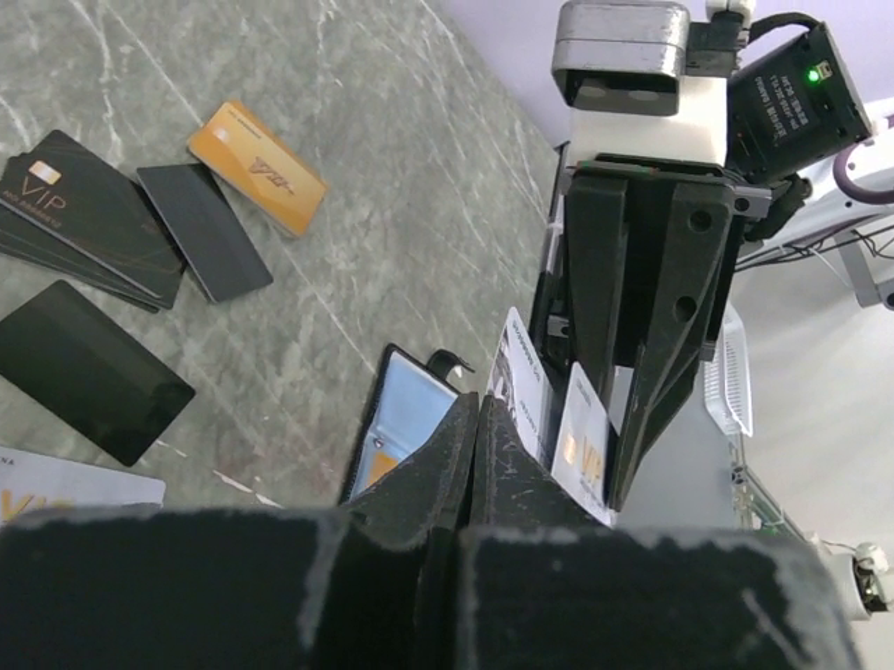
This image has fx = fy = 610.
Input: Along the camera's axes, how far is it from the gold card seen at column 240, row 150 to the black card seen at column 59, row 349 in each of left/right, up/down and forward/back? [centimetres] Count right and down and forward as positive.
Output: [-3.7, 13.0, -11.1]
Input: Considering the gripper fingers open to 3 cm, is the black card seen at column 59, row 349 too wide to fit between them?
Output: yes
